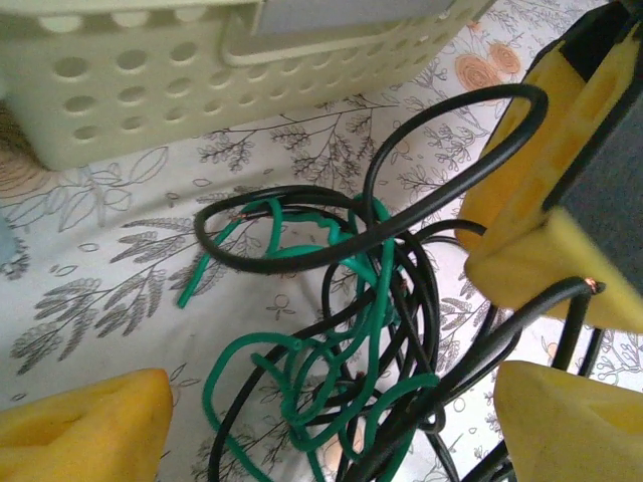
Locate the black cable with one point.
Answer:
[442, 401]

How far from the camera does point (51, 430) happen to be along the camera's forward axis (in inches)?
2.87

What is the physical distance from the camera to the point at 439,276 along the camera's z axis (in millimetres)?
188

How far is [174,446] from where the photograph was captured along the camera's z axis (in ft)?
0.408

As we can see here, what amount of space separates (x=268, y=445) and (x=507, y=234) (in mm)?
106

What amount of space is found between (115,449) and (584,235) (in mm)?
95

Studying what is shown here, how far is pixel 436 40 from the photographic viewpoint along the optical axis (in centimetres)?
18.9

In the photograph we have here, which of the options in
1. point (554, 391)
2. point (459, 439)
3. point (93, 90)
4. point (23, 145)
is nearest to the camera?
point (554, 391)

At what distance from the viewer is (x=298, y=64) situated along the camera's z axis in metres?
0.148

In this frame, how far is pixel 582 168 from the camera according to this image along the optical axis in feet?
0.226

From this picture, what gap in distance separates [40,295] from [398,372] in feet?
0.436

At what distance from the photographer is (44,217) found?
0.435 feet

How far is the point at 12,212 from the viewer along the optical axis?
5.09 inches

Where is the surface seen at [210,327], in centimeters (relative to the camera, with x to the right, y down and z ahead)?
(-4.1, 3.1, 14.1)

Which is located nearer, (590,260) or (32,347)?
(590,260)

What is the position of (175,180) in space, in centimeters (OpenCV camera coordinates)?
(-5.9, -2.4, 15.4)

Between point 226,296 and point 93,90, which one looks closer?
point 93,90

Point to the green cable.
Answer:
[382, 302]

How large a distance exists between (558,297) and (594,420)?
0.89 inches
